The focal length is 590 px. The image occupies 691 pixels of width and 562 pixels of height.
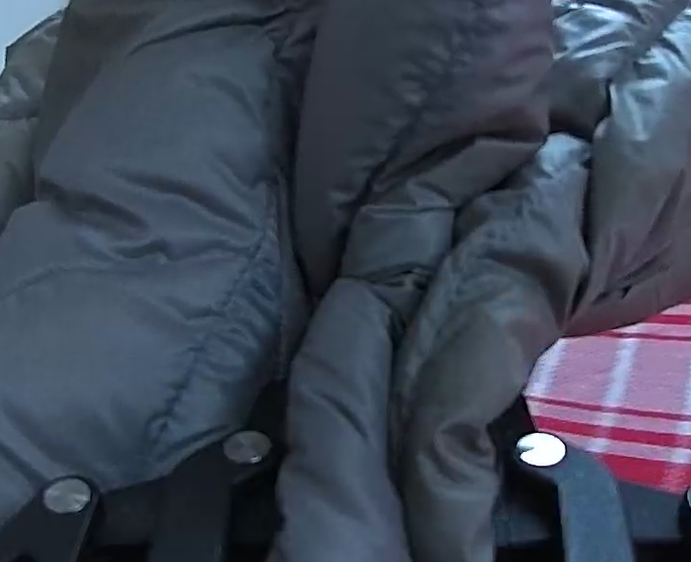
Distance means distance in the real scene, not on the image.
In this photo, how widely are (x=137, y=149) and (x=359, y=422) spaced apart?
0.075m

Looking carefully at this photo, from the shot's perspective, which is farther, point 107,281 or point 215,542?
point 107,281

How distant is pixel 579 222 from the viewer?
10.5 centimetres

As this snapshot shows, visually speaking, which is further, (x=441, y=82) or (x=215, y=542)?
(x=441, y=82)

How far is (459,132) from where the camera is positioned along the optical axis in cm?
10.7

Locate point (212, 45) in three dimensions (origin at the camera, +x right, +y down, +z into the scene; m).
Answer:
(-0.031, -0.053, 0.127)

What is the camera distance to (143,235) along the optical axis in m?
0.115

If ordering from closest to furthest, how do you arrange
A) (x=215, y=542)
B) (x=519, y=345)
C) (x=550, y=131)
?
1. (x=215, y=542)
2. (x=519, y=345)
3. (x=550, y=131)

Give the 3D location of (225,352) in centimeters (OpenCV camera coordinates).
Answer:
(-2.3, 1.4, 11.2)

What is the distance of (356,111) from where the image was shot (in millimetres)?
111

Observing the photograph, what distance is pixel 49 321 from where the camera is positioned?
0.106m

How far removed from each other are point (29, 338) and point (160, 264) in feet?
0.102

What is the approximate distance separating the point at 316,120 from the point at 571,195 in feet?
0.171

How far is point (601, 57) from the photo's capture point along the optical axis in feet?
0.373

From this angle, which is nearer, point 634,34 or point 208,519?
point 208,519

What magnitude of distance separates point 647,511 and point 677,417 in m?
0.178

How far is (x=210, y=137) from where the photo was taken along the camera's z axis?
121 millimetres

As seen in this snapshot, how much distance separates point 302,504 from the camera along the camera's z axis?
0.254ft

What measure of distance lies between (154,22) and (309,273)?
0.239 feet

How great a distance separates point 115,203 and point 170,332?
3.0 cm

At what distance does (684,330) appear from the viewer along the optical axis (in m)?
0.248

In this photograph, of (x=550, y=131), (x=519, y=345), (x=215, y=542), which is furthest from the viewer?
(x=550, y=131)

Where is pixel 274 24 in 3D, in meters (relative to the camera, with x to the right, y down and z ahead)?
(-0.017, -0.059, 0.129)
